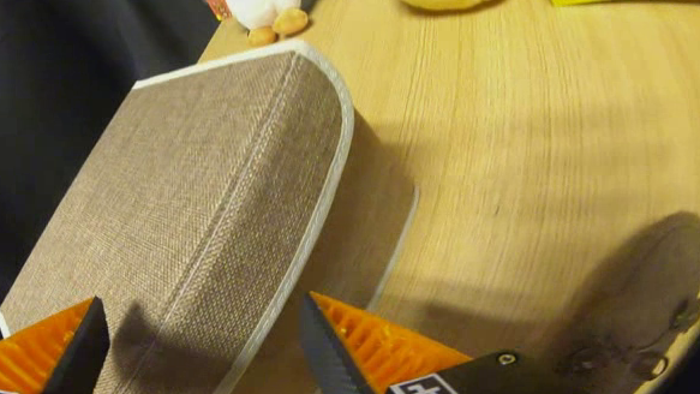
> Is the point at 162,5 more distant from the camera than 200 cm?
no
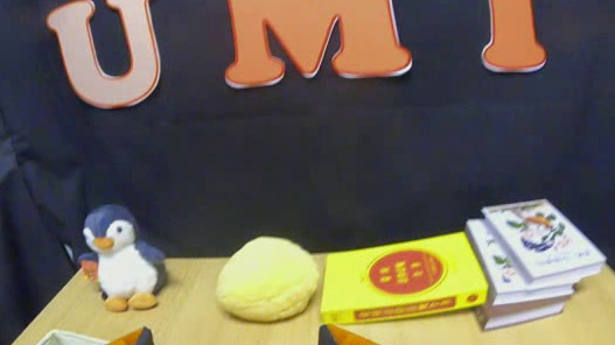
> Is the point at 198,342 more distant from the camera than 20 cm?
yes
